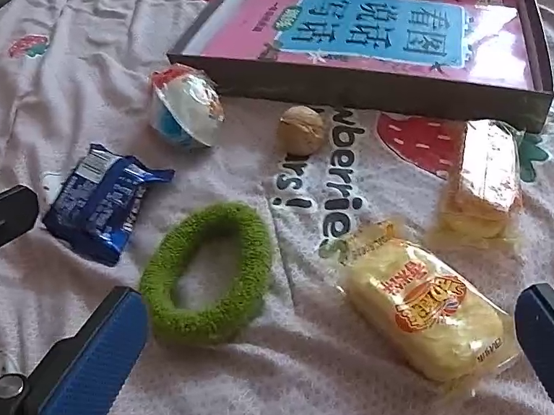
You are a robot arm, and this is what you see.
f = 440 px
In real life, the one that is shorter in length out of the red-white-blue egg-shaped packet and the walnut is the walnut.
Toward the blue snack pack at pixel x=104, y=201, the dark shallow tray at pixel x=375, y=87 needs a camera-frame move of 168 mm to the left, 77 mm down and 74 mm back.
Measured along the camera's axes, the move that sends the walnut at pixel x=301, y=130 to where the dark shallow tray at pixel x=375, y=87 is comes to 51 mm to the right, 33 mm up and 27 mm forward.
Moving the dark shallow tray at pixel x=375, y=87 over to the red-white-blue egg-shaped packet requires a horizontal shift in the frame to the left.
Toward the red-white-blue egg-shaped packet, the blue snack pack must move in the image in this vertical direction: up.
